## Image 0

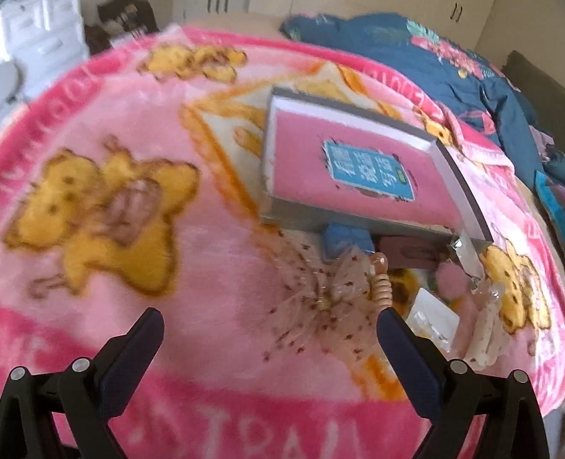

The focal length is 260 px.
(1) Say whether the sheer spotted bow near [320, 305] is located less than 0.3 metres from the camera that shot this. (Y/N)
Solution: Y
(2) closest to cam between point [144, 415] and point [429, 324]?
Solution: point [144, 415]
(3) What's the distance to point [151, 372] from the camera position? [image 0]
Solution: 0.133 metres
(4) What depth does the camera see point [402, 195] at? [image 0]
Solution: 0.313 metres
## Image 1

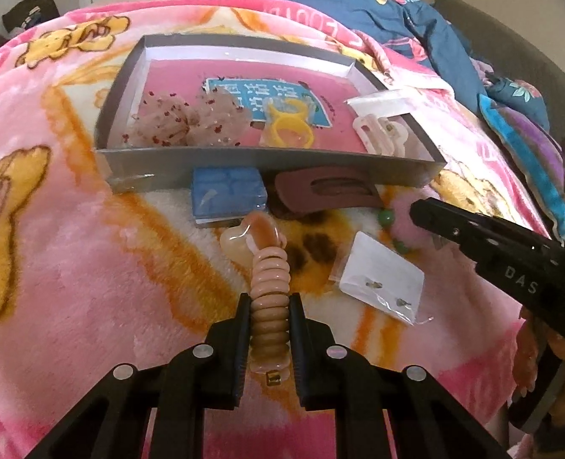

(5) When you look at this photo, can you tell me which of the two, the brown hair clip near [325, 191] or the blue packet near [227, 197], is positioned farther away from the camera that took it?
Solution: the brown hair clip
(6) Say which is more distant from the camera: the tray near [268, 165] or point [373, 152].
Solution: point [373, 152]
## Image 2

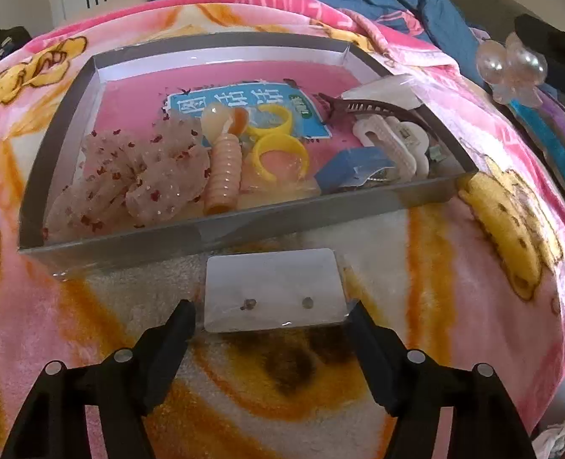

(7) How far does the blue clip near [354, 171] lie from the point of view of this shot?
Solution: 0.130 metres
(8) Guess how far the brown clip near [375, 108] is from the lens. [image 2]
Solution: 0.184 metres
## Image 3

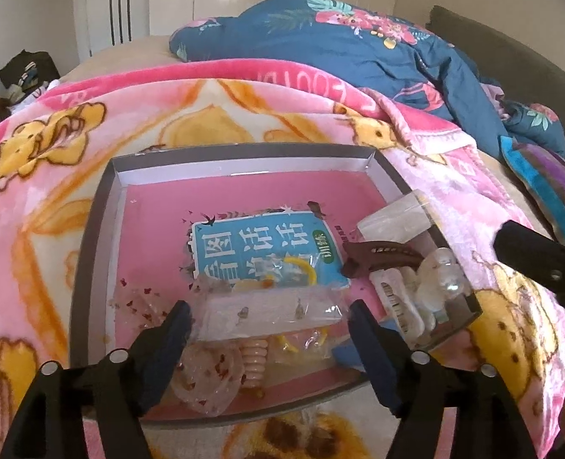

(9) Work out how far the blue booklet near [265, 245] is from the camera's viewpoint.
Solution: 0.216 metres
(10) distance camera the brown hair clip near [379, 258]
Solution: 0.203 metres
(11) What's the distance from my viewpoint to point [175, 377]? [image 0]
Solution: 0.136 metres
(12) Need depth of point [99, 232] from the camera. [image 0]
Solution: 0.180 metres
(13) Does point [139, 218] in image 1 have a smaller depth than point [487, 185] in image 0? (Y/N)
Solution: Y
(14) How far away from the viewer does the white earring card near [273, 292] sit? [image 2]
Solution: 0.112 metres
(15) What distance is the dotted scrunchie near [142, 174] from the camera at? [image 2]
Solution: 0.110 metres
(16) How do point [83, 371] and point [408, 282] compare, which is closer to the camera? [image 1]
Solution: point [83, 371]
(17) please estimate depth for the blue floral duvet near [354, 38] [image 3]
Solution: 0.395 metres
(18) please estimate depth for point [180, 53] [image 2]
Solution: 0.210 metres
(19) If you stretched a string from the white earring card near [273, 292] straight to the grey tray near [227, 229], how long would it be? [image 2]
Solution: 0.034 metres
